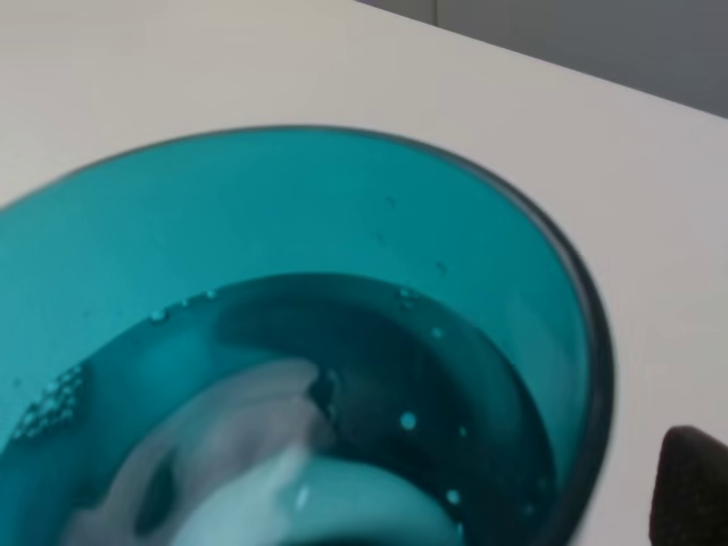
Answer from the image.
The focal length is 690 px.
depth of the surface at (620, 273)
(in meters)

Roughly 0.187 m.

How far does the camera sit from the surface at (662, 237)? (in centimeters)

It's roughly 19.4 cm from the lens.

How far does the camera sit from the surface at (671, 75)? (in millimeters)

362 mm from the camera.

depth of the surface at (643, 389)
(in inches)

Roughly 6.4 in.

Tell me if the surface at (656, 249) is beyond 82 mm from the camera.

Yep

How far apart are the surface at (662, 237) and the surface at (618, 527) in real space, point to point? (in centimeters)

About 8.6 cm apart.

